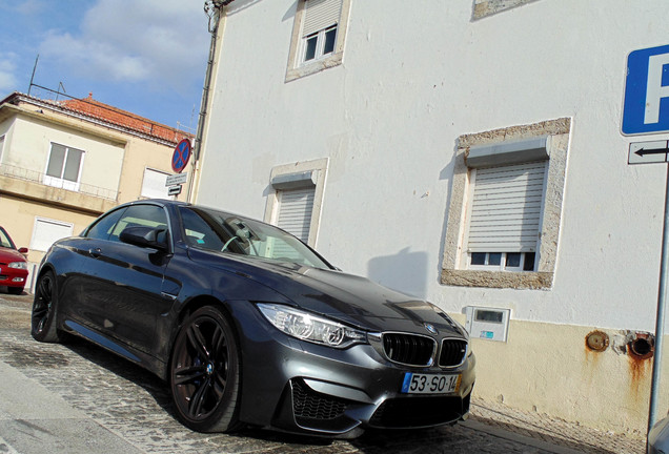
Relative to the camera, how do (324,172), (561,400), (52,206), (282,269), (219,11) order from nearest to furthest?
(282,269)
(561,400)
(324,172)
(219,11)
(52,206)

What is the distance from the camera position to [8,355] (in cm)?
464

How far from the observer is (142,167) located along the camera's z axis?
2914cm

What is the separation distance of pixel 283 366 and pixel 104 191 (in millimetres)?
27710

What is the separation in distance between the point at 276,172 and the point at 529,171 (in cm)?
482

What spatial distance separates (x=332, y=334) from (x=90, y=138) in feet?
91.5

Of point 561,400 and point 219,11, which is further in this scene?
point 219,11

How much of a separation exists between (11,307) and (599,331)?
26.7 ft

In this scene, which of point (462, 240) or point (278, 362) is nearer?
point (278, 362)

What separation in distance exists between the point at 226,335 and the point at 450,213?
470 cm

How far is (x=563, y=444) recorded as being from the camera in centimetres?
465

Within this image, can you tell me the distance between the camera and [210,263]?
144 inches

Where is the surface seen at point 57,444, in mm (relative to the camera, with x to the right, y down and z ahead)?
(-1337, 1048, 2818)

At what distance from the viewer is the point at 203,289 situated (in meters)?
3.45

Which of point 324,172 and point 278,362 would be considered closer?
point 278,362

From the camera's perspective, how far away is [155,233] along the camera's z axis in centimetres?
413

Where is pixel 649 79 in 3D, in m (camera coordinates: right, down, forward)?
(2.16, -1.02, 4.01)

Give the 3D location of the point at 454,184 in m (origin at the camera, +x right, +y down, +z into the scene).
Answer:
(1.52, -0.54, 7.37)

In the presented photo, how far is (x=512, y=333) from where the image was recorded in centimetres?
629

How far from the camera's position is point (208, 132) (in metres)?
12.4

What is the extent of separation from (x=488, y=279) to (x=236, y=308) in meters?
4.22

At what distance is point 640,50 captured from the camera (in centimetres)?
412

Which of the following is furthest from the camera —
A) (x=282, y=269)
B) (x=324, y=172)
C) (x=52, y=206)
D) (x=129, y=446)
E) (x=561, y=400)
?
(x=52, y=206)
